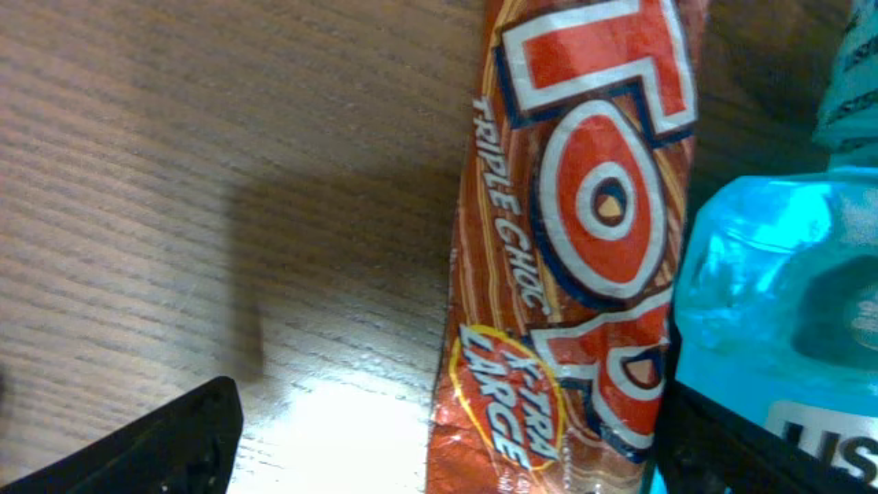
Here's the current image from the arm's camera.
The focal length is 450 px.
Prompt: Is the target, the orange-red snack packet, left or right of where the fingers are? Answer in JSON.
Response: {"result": "right"}

